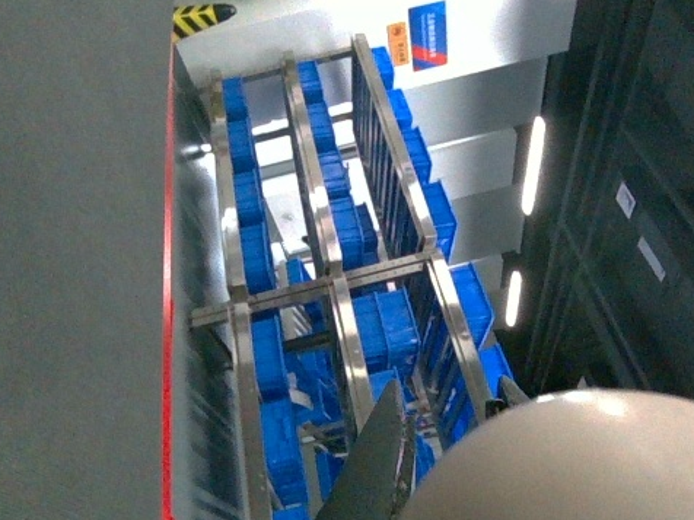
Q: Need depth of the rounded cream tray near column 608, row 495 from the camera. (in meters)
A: 0.06
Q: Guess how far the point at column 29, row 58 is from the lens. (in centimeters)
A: 54
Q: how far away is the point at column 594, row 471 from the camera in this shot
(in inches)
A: 3
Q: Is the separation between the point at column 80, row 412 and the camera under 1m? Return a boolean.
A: true
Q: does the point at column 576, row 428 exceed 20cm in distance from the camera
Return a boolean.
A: false
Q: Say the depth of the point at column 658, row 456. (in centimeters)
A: 7
